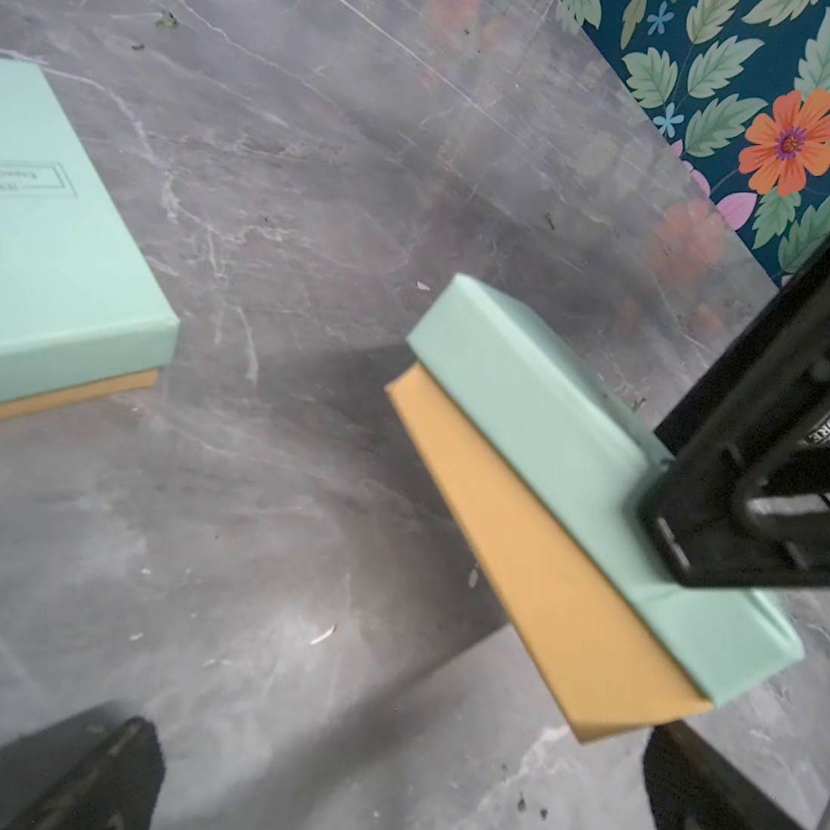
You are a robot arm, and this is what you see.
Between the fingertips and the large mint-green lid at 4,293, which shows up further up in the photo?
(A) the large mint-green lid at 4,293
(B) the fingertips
A

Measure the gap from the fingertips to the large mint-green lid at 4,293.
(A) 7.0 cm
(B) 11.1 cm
B

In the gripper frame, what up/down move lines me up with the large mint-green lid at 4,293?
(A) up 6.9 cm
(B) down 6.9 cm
A

